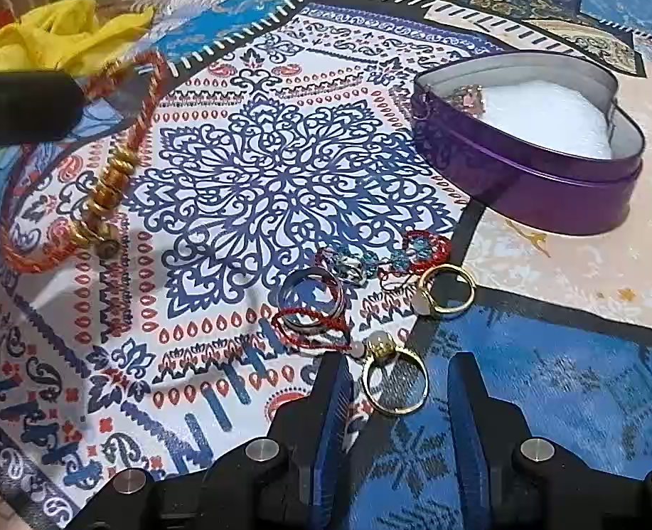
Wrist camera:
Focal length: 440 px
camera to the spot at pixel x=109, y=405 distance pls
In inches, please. 4.7 inches.
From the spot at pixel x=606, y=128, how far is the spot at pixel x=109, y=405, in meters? 0.221 meters.
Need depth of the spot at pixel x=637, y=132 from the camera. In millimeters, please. 131 millimeters.
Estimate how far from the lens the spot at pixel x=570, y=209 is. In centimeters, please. 13.8 centimeters.
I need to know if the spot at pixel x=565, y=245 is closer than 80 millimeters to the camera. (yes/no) No.
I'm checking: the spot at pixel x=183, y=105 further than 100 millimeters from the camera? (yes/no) Yes.
